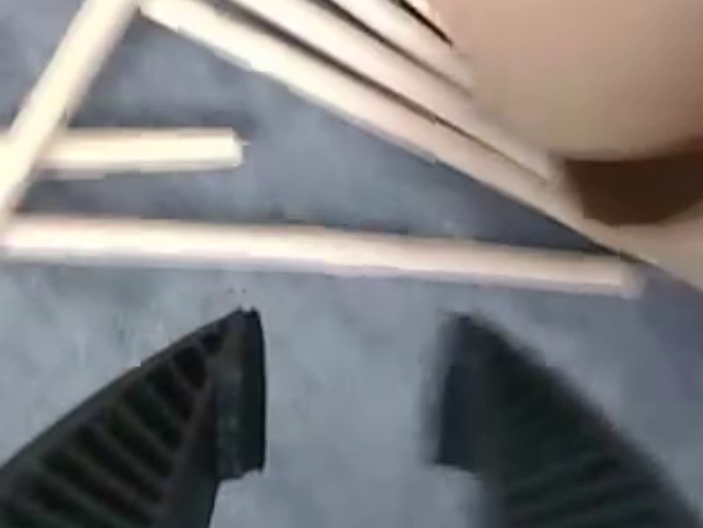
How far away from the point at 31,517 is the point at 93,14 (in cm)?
9.0

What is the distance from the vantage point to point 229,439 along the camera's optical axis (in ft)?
0.392

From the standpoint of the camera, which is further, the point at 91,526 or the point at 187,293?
the point at 187,293

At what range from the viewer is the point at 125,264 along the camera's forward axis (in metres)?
0.180

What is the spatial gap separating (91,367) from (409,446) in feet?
0.196

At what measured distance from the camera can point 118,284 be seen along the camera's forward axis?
18.1cm

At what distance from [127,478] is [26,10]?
93mm

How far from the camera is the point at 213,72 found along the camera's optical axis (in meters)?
0.172

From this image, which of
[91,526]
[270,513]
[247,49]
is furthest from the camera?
[270,513]

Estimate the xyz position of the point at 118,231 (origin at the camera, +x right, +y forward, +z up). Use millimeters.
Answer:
(-39, 172, 5)

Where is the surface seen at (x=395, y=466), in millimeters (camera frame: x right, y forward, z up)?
(8, 197, -38)

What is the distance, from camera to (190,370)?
0.407ft

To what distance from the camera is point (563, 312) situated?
7.60 inches

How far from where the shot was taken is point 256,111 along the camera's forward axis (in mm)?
175

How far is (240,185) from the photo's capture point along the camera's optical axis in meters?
0.179

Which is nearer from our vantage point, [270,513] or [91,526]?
[91,526]

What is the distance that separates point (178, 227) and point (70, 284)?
22 mm

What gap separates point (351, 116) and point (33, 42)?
0.054m

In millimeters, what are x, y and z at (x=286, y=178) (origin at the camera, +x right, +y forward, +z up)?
(-11, 179, 15)

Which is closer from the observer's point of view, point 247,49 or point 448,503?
point 247,49

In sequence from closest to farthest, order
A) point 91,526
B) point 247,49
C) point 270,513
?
point 91,526 → point 247,49 → point 270,513

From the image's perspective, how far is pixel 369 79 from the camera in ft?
0.575

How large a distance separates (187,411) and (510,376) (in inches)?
1.43
